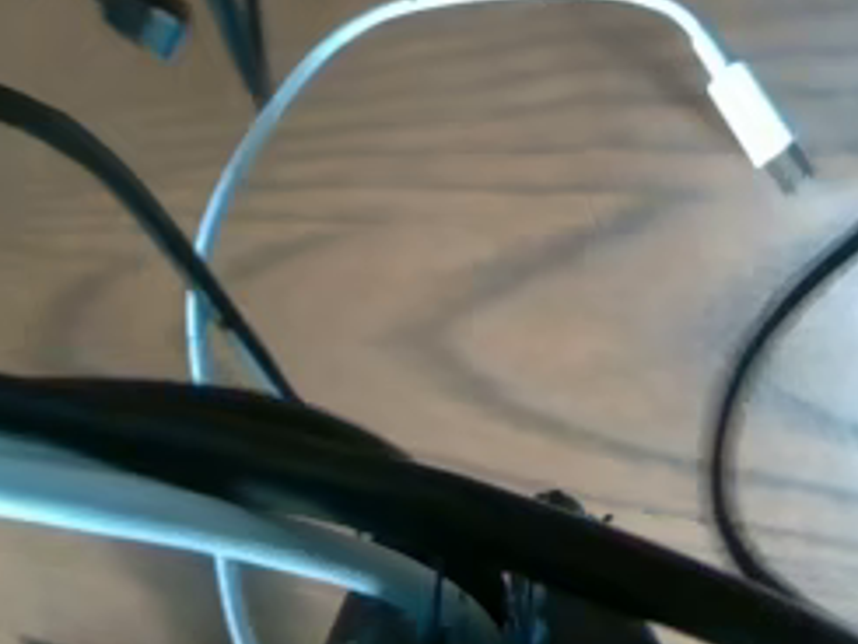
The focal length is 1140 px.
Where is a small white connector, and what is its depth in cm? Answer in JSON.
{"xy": [747, 110], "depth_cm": 24.5}
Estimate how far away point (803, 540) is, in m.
0.273
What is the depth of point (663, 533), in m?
0.300
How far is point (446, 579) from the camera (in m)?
0.084
